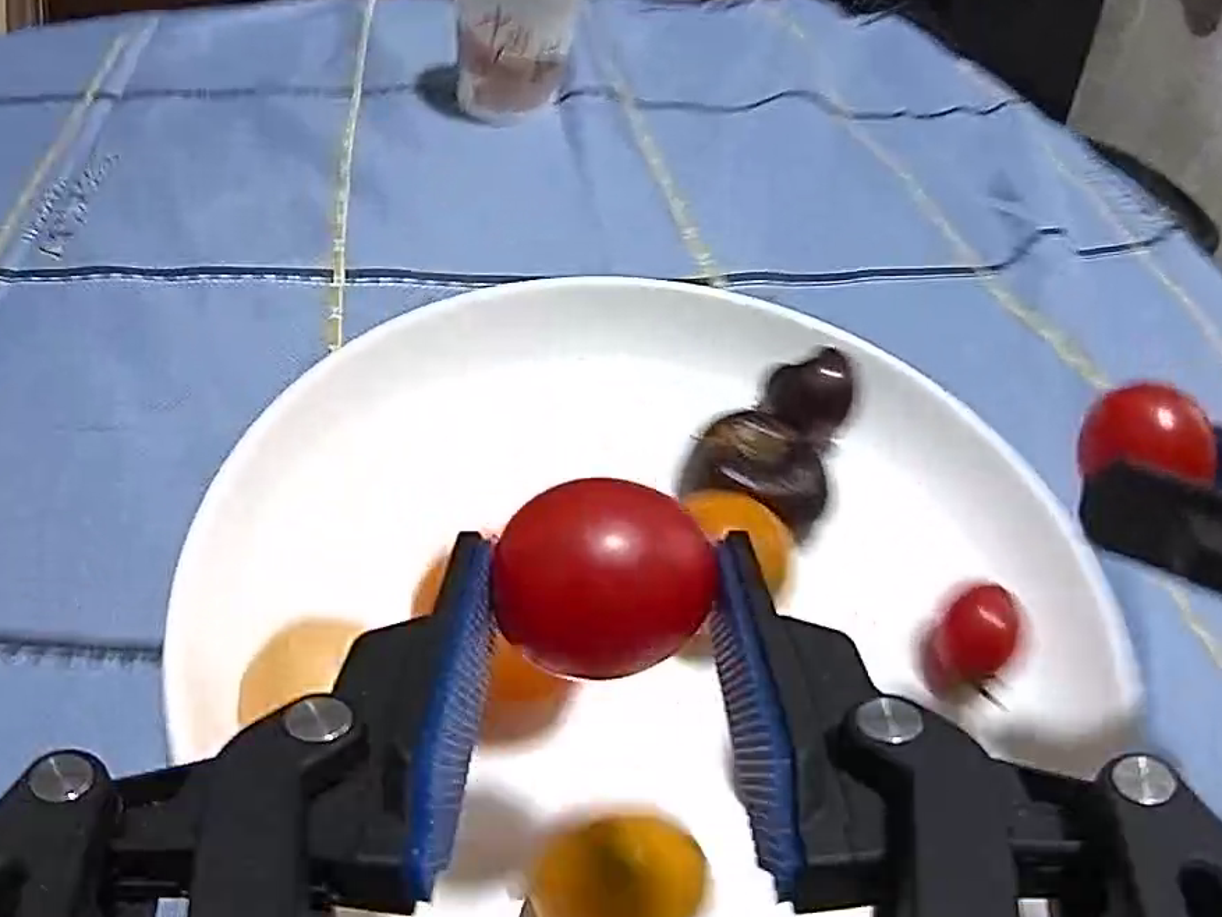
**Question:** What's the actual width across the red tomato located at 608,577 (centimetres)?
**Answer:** 3.1 centimeters or so.

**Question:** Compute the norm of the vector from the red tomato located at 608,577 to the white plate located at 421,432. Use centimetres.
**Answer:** I'd say 15.2 centimeters.

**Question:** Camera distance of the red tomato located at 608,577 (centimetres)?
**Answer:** 10.7 centimeters or so.

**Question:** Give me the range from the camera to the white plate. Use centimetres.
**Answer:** About 24.9 centimeters.

